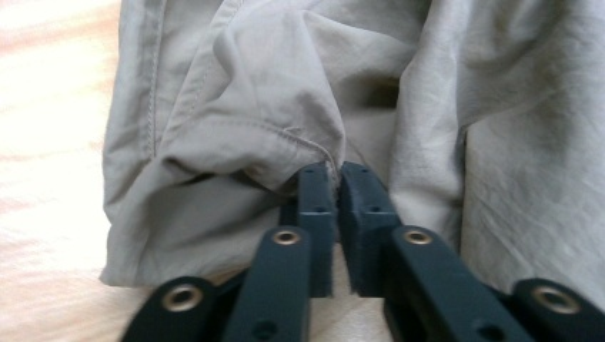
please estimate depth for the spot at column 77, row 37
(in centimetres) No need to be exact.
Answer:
13 centimeters.
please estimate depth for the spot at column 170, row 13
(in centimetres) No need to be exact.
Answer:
12 centimeters.
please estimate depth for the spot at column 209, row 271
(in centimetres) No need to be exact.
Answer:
9 centimeters.
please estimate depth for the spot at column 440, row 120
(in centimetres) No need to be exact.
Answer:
10 centimeters.
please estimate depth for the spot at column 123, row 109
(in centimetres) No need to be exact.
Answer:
10 centimeters.
